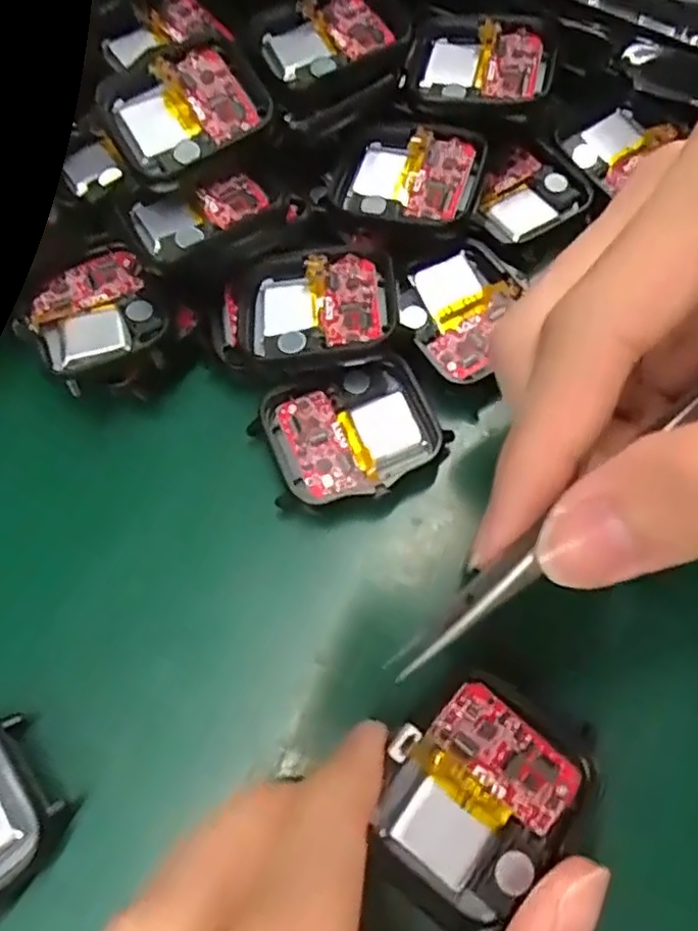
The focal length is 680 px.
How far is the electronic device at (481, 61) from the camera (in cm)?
20.8
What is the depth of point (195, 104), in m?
0.187
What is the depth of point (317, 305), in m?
0.183
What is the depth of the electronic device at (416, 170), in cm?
20.3
